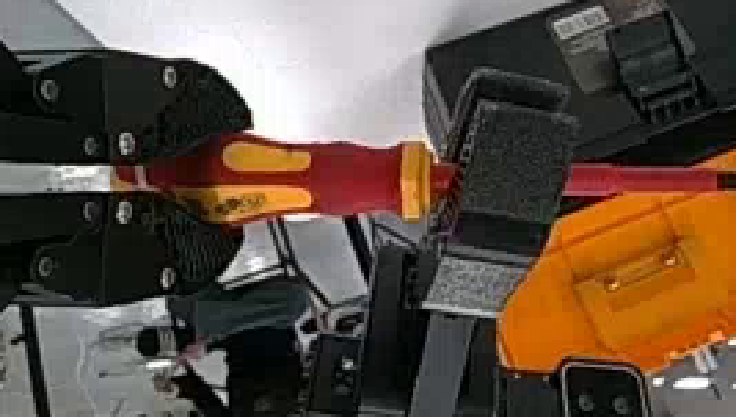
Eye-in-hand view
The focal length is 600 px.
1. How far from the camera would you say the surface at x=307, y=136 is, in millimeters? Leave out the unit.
583
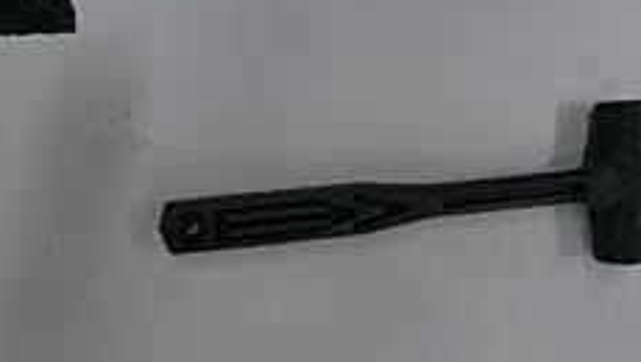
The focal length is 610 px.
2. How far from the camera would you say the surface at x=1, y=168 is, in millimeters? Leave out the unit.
218
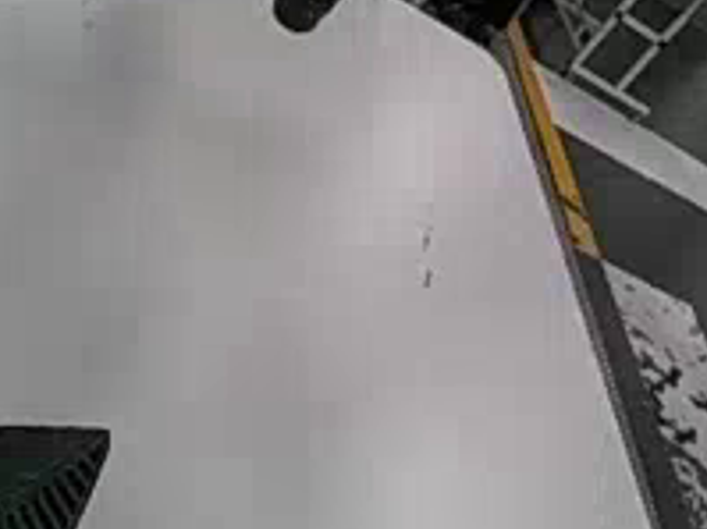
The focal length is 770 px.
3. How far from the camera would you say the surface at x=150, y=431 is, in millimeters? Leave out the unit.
315
